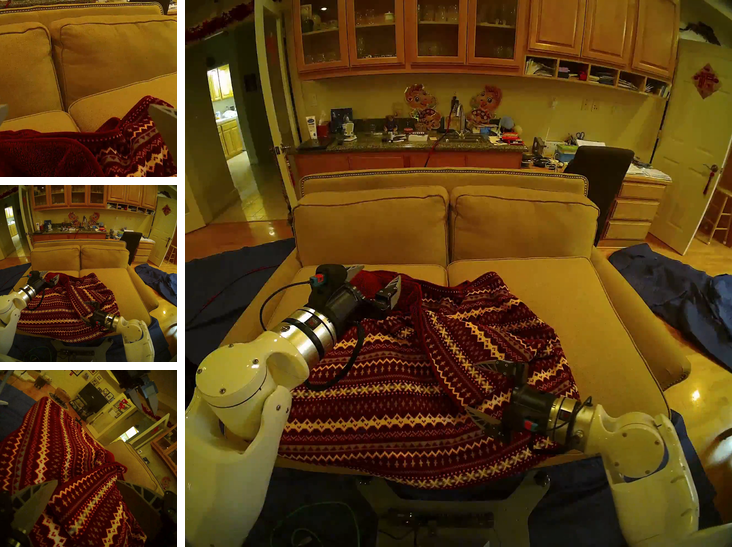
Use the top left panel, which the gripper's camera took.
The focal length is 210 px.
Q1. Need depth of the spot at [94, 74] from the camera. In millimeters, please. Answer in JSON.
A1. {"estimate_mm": 754}

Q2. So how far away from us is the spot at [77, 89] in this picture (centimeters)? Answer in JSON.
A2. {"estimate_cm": 75.6}

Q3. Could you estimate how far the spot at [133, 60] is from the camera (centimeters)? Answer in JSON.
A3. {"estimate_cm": 79.3}

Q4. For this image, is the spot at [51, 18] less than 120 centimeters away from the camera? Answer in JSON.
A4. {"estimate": true}

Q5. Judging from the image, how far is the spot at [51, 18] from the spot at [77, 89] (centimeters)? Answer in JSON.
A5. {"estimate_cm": 32.5}

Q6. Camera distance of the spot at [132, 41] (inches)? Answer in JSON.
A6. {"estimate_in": 31.8}

